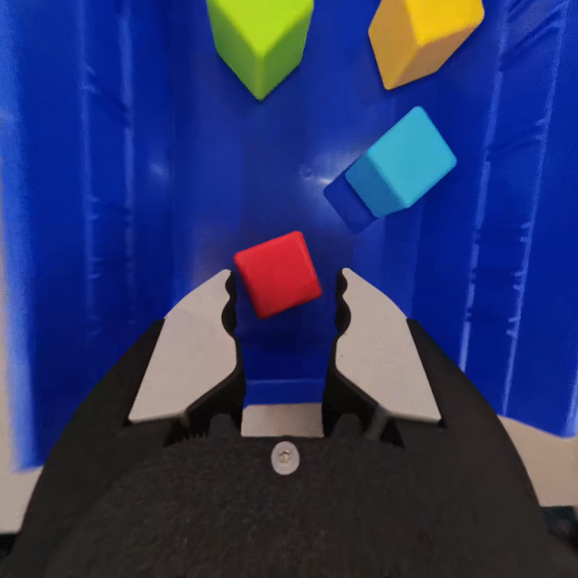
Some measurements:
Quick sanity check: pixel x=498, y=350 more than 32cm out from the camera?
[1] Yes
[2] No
2

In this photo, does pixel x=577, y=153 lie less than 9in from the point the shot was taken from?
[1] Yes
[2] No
1

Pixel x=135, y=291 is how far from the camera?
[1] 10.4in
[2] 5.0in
2

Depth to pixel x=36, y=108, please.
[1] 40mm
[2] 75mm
2

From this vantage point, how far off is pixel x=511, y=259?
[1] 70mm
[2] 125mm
2

